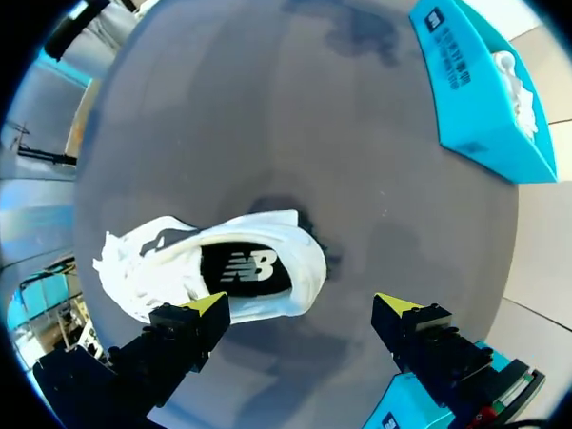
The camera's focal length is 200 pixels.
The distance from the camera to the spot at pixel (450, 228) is 23 cm.
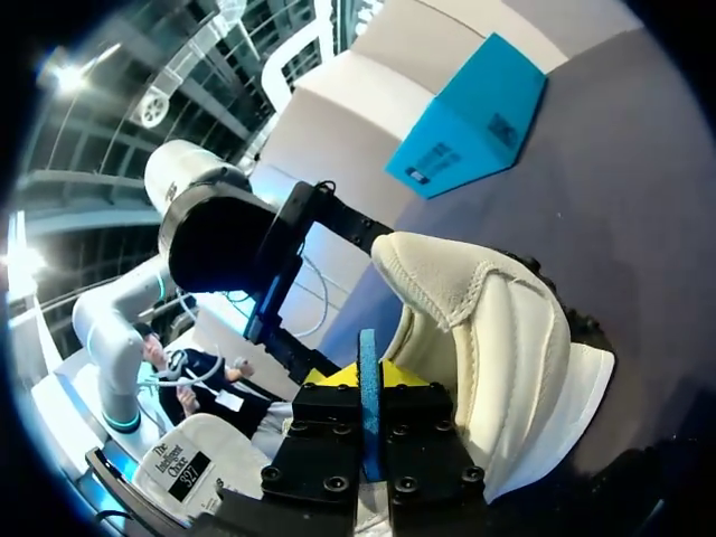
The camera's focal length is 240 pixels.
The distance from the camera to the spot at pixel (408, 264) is 8 cm.
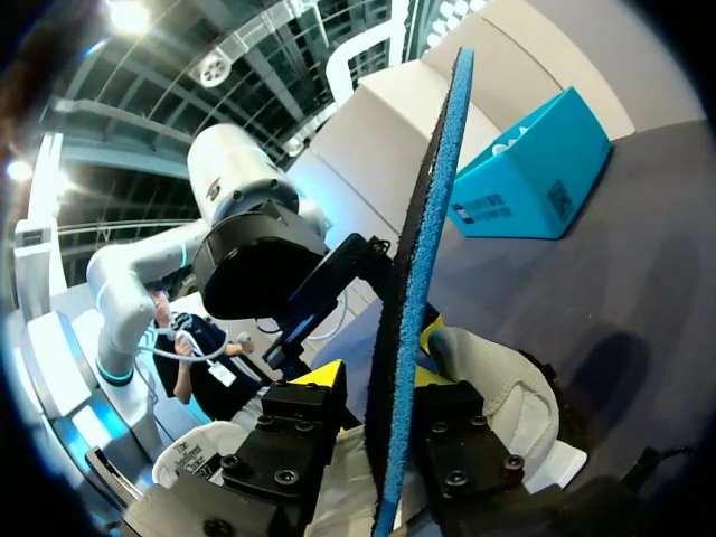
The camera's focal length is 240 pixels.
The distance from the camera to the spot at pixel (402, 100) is 136 cm.
